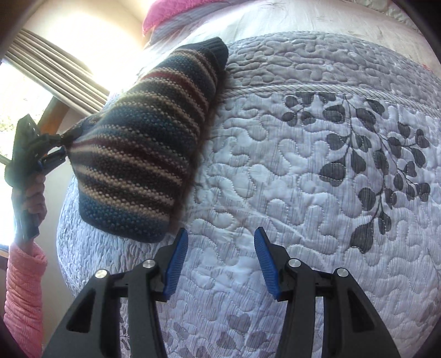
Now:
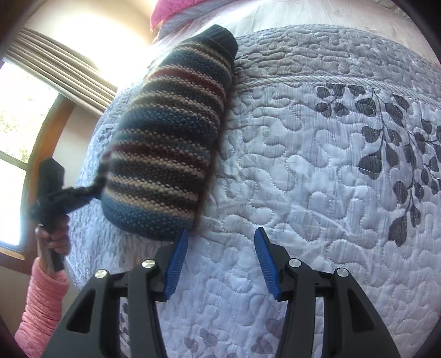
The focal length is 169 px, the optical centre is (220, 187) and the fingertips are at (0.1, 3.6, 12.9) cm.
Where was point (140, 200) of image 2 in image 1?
[120, 201]
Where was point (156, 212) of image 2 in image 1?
[136, 213]
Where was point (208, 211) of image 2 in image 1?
[179, 215]
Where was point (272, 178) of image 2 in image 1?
[234, 186]
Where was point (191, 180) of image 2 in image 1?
[167, 184]
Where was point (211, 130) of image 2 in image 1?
[190, 137]
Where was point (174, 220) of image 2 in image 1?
[152, 222]
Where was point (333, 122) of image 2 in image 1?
[297, 131]
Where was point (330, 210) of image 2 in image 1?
[287, 217]
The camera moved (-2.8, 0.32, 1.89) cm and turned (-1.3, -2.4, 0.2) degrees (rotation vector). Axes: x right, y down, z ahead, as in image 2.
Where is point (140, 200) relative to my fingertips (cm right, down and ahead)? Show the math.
Same point in image 1: (120, 201)
Lens distortion: too large to triangulate
Depth by eye ≈ 15.0 cm
Right of the camera ≈ -7.6 cm
Down from the camera ≈ 1.3 cm
From the fingertips = (right, down, depth) - fingertips = (-7.6, 1.3, 15.0) - (0.1, 3.6, 12.9) = (-7.7, -2.3, 2.1) cm
Between the fingers? no
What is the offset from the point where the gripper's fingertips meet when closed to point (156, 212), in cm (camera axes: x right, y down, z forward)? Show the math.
Same point in image 1: (136, 213)
Lens distortion: too large to triangulate
Depth by eye ≈ 15.3 cm
Right of the camera ≈ -6.1 cm
Down from the camera ≈ 2.4 cm
From the fingertips = (right, down, depth) - fingertips = (-6.1, 2.4, 15.3) - (0.1, 3.6, 12.9) = (-6.2, -1.2, 2.4) cm
Between the fingers? no
